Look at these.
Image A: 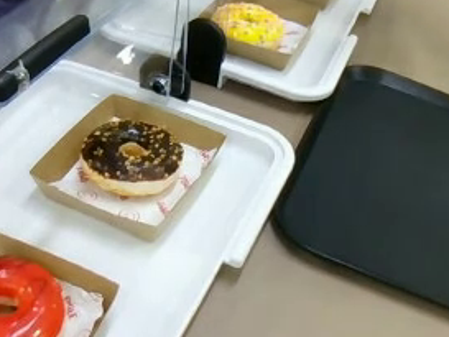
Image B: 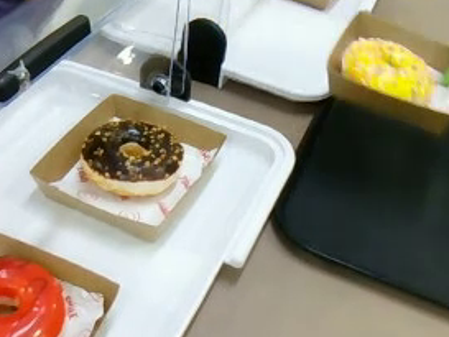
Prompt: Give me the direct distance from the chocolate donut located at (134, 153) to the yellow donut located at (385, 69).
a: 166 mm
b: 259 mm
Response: b

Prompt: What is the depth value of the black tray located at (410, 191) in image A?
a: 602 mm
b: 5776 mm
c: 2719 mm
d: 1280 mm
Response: a

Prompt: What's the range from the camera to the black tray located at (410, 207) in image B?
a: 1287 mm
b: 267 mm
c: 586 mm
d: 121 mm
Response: c

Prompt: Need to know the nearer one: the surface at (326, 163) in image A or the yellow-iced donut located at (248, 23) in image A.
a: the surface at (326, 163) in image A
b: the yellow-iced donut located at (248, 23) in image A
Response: a

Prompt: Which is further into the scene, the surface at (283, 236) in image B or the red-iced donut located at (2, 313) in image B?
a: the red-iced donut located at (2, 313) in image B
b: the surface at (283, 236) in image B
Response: b

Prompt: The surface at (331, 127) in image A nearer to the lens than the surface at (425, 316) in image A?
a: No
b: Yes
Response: a

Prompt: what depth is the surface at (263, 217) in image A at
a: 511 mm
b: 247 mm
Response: a

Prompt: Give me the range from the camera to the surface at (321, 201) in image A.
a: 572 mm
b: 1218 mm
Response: a

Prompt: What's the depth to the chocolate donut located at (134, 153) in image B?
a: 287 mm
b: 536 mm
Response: b

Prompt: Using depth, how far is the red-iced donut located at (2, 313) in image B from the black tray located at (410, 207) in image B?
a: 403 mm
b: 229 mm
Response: a

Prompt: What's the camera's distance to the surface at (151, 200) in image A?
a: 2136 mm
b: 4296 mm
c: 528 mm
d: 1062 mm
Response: c

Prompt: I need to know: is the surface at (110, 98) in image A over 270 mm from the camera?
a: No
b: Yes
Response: b

